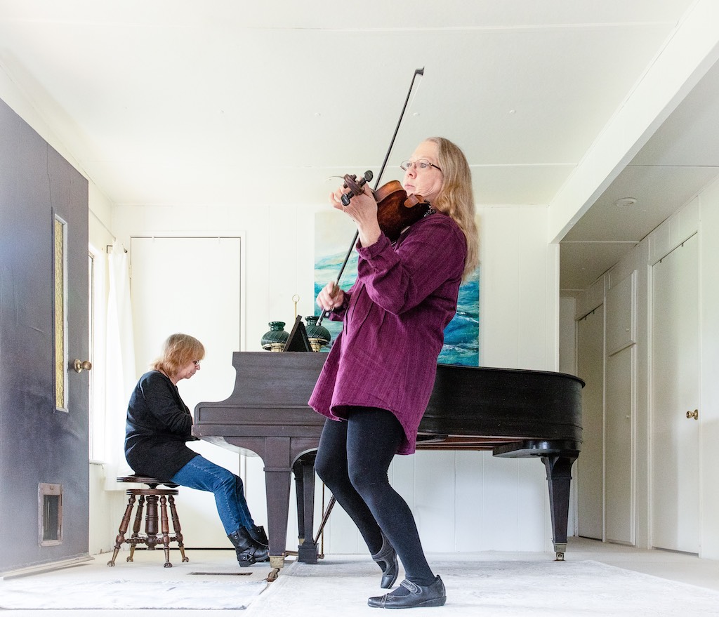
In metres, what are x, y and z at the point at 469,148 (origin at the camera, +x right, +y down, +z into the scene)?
(0.62, -0.90, 4.80)

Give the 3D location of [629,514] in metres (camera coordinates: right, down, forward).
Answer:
(2.07, 1.58, 6.57)

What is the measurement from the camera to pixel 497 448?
4602mm

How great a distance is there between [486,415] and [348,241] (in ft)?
8.37

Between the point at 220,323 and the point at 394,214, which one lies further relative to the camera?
the point at 220,323

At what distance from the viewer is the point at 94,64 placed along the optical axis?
3795 mm

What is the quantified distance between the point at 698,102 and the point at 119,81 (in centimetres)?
270

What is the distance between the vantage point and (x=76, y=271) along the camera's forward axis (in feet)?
12.1

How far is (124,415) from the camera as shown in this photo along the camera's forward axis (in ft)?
17.3

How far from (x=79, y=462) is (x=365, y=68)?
213 cm

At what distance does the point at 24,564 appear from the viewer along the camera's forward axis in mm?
3139

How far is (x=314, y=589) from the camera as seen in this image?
107 inches

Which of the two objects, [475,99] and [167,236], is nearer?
[475,99]

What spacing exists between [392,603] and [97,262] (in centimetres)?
387

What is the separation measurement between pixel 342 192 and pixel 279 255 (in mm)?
3868

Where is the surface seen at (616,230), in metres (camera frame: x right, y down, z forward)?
(1.88, -0.57, 6.27)

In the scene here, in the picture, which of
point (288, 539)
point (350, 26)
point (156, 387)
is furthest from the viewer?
point (288, 539)

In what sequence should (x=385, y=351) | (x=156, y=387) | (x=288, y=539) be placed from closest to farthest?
(x=385, y=351) → (x=156, y=387) → (x=288, y=539)

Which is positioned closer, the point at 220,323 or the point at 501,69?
the point at 501,69

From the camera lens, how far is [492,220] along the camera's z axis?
5.89 m

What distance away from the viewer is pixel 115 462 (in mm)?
5176

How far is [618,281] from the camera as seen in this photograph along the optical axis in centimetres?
717

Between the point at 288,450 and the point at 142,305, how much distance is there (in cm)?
292
